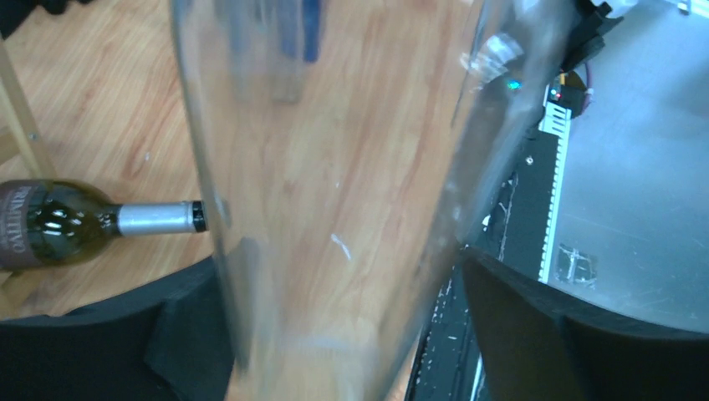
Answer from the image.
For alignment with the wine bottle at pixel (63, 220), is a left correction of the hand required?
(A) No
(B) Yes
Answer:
B
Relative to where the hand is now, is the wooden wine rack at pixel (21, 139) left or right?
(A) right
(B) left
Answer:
B
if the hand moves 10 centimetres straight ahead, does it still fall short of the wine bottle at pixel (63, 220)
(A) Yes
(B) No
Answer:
B
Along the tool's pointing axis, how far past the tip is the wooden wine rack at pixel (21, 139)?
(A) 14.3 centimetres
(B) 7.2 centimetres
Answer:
A
